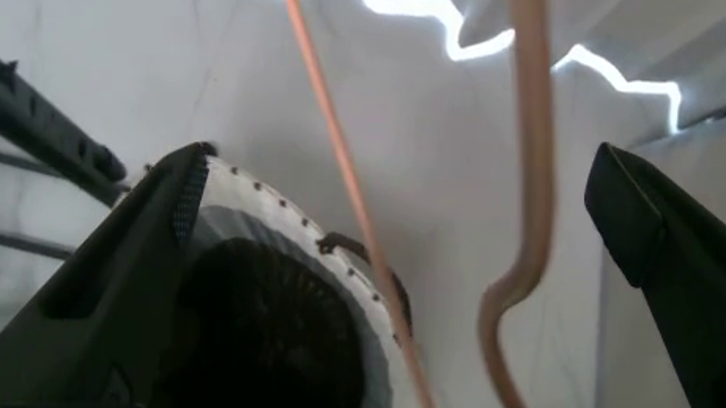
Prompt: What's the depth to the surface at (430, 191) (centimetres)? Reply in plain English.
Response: In camera coordinates, the surface at (430, 191) has a depth of 108.2 cm.

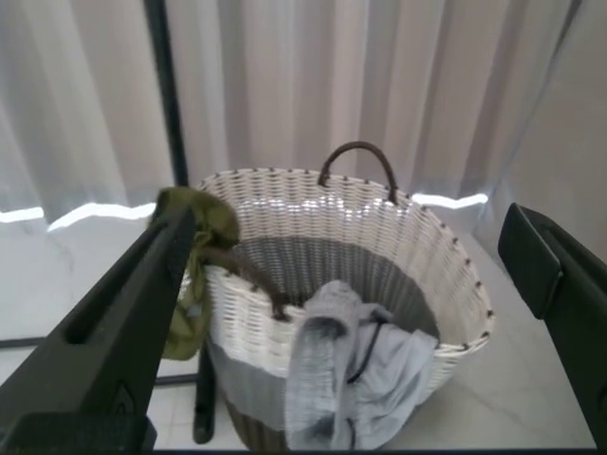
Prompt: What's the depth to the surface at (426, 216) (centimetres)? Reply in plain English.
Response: In camera coordinates, the surface at (426, 216) has a depth of 64.2 cm.

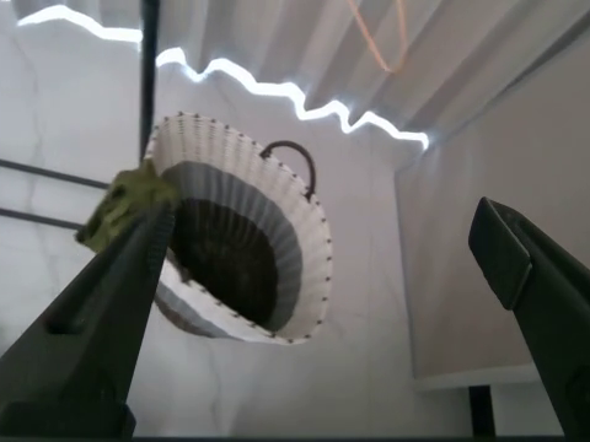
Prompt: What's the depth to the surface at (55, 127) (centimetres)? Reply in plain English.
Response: In camera coordinates, the surface at (55, 127) has a depth of 119.4 cm.

